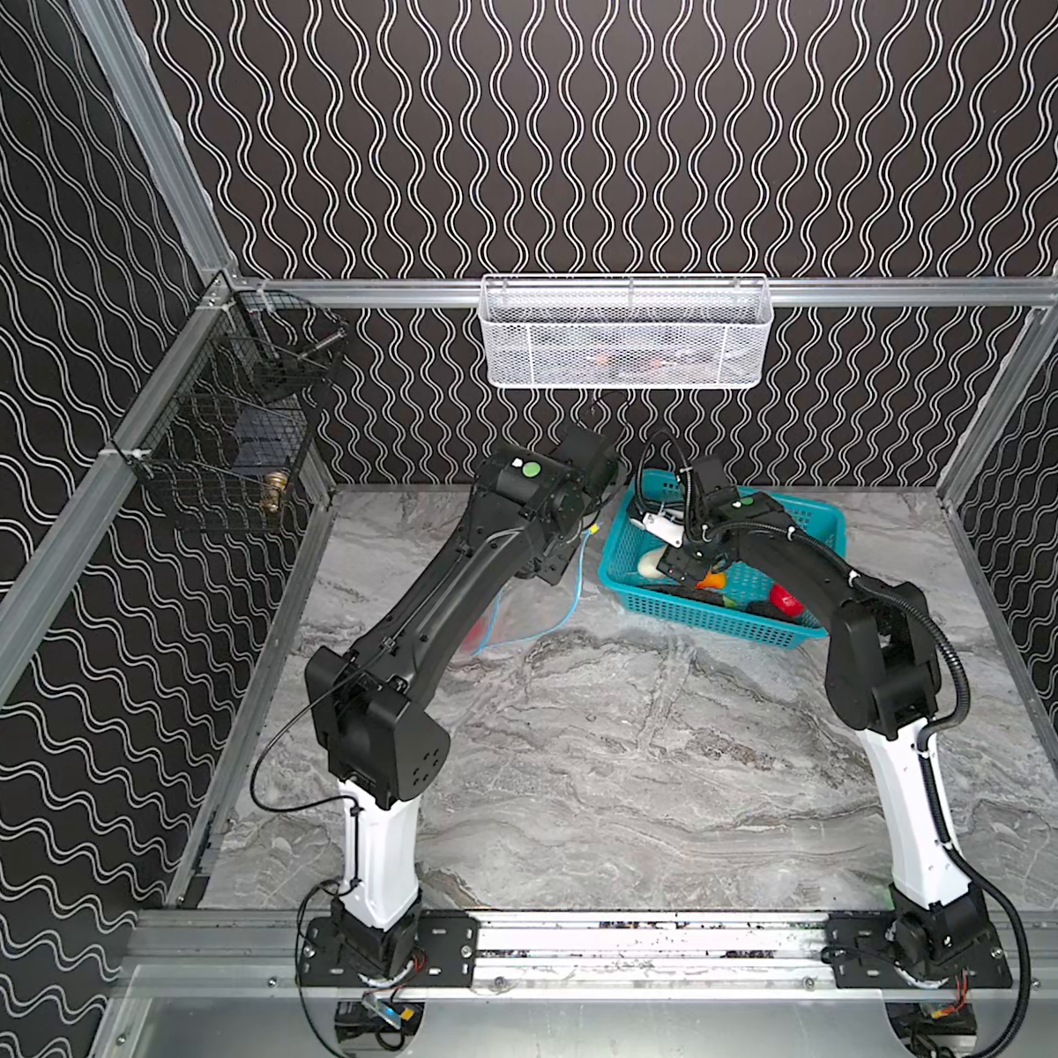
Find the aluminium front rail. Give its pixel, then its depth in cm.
(552, 983), 75.2 cm
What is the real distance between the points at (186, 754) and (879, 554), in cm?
110.7
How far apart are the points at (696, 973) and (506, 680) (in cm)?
44.9
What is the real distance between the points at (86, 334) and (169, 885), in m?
0.674
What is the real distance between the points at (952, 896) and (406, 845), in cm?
53.9
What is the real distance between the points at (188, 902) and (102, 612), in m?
0.381
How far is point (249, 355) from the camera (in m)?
0.968
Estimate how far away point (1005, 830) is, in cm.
85.0
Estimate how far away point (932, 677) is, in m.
0.638
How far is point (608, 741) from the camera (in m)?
0.927
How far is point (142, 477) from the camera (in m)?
0.729
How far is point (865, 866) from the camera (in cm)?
83.0
